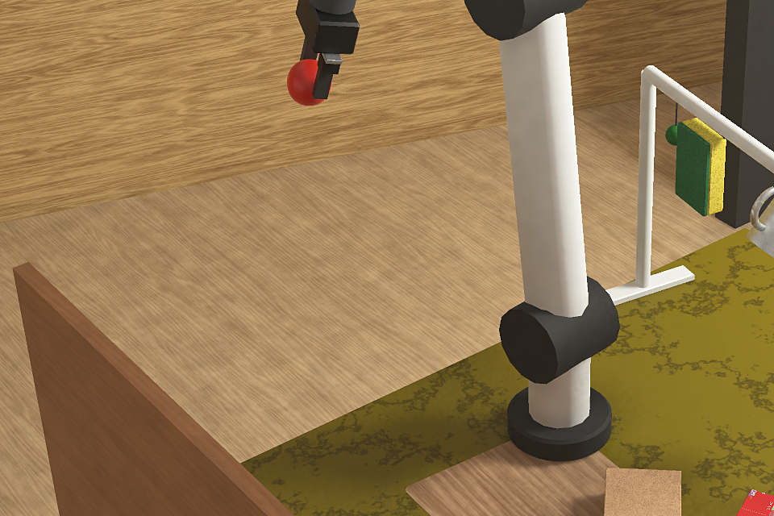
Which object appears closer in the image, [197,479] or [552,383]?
[197,479]

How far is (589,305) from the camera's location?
230.9cm

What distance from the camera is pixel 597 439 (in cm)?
237.2

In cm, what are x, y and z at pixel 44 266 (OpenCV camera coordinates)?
(-78.7, 1.9, 424.1)

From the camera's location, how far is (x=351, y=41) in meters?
2.46

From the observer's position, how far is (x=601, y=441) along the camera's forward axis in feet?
7.81

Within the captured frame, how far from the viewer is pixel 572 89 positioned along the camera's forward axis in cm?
470.8

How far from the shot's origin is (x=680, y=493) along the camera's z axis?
2.25 metres

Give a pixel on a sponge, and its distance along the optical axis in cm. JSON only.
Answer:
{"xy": [700, 166], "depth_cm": 239.2}

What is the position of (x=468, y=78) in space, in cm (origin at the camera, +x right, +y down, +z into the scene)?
(20.4, -44.7, 459.9)

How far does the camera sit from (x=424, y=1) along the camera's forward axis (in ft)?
14.60

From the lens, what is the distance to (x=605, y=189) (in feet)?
14.45

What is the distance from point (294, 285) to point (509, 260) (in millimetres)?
489

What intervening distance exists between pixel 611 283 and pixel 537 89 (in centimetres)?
196.4

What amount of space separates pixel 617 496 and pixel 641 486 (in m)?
0.04

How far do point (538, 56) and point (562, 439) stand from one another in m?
0.52

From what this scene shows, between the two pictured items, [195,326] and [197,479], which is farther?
[195,326]

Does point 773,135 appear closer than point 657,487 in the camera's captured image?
No
